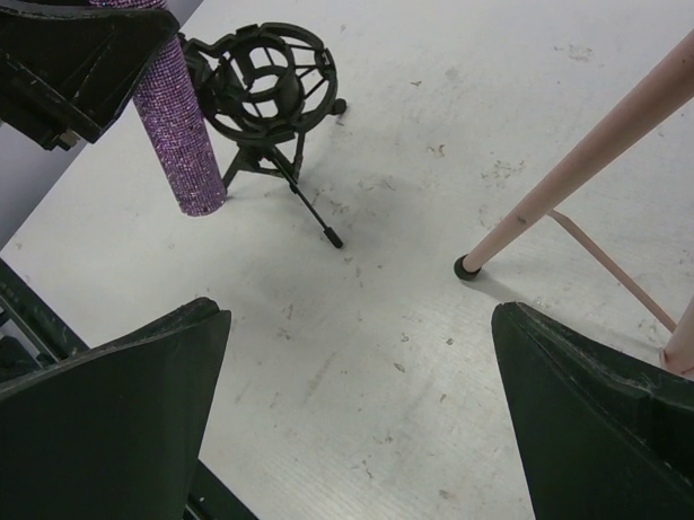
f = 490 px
Q: Current distance from fingertips to the pink tripod leg at [688, 69]?
A: roughly 10.9 cm
